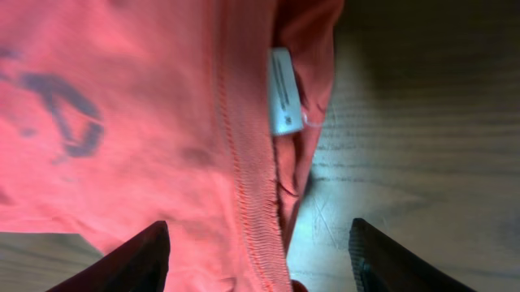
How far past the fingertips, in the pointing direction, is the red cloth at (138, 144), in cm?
7.2 cm

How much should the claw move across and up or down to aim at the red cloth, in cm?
7.2 cm to the left, 0.5 cm up

